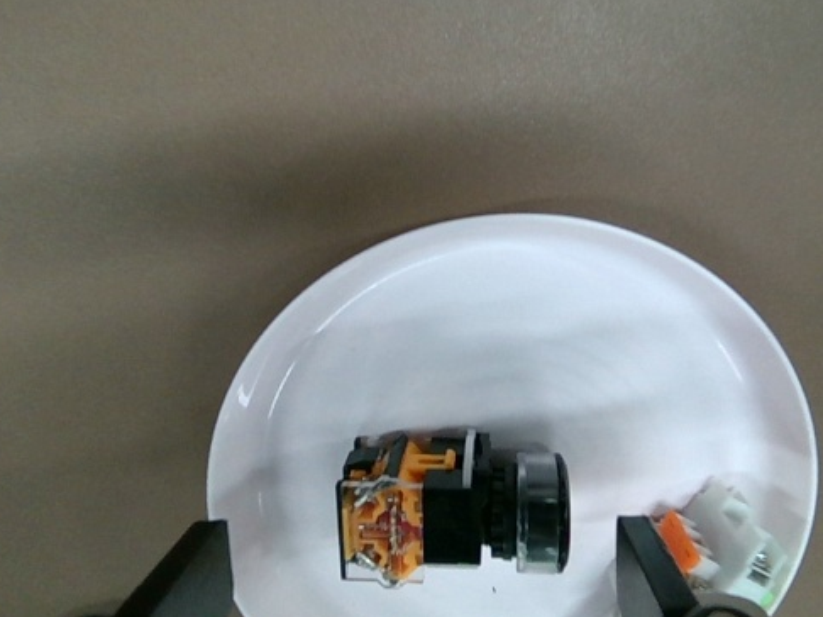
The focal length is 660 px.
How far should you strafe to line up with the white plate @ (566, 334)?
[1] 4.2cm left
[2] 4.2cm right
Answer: 2
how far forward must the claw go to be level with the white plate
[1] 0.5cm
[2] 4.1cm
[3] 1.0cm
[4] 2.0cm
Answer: 2
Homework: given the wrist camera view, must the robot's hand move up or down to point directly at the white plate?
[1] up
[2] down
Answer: 1
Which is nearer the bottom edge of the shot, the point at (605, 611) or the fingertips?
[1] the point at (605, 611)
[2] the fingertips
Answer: 1
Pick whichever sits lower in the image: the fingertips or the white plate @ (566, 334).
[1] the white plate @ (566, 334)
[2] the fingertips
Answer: 2
